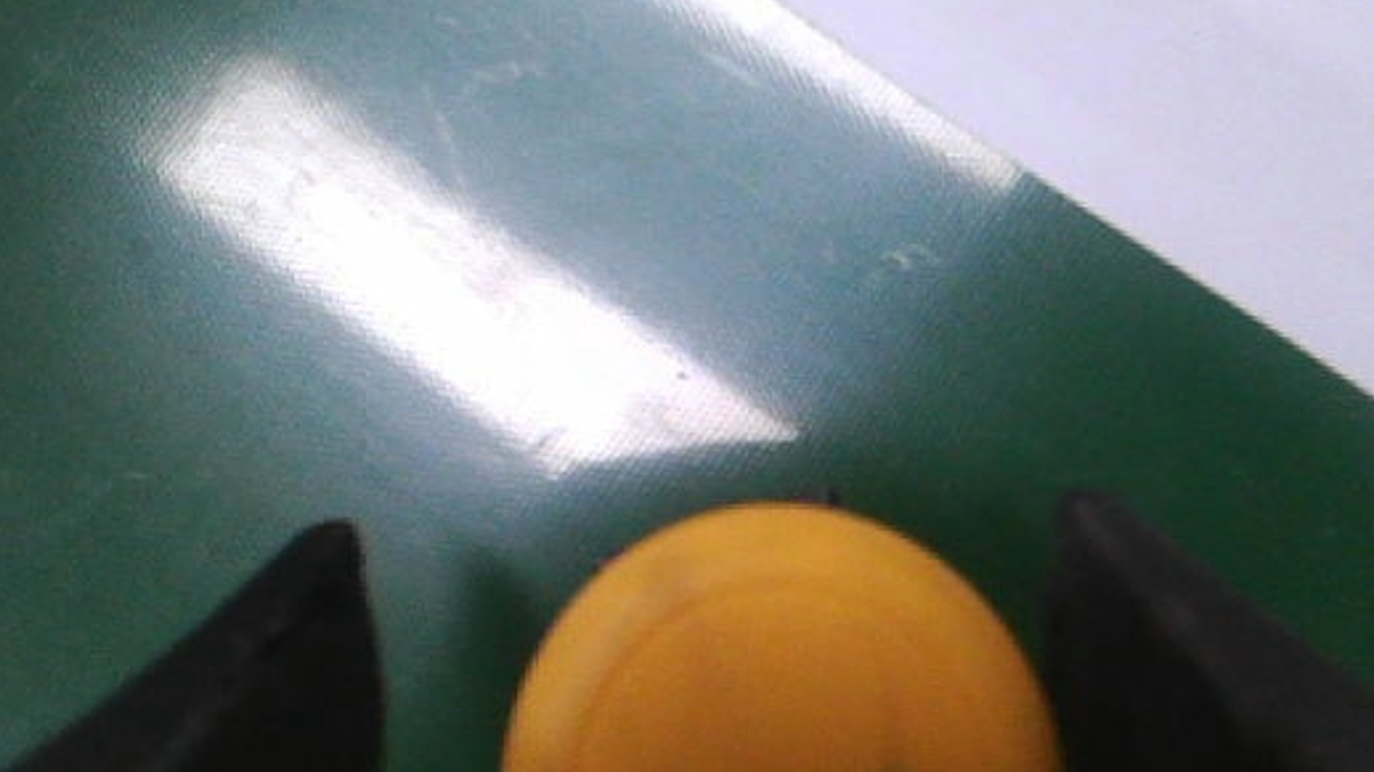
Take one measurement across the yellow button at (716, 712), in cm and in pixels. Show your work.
Actual size ≈ 4.4 cm
Edge pixels: (515, 712), (1046, 712)
Size in pixels = 1046 − 515 = 531 px
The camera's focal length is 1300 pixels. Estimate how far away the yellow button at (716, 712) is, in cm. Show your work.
Depth = focal length × actual size ÷ size in pixels = 1300 × 4.4 ÷ 531 = 10.8 cm
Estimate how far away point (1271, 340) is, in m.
0.164
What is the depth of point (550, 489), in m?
0.162
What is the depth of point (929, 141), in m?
0.170
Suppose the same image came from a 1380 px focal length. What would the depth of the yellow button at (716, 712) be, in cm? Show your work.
Depth = focal length × actual size ÷ size in pixels = 1380 × 4.4 ÷ 531 = 11.4 cm
